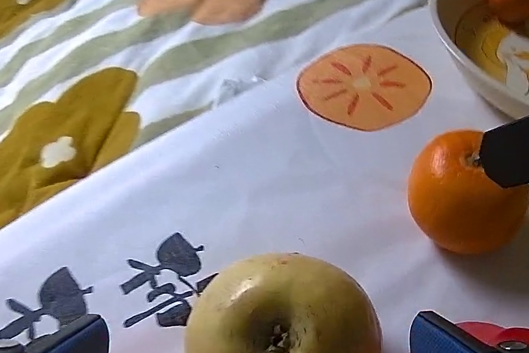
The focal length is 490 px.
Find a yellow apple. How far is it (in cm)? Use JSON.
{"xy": [284, 331], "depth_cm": 15.5}
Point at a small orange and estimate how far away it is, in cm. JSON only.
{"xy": [457, 205], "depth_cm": 19.7}
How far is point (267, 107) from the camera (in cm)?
30.3
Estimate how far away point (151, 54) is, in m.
0.679
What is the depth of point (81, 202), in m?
0.283
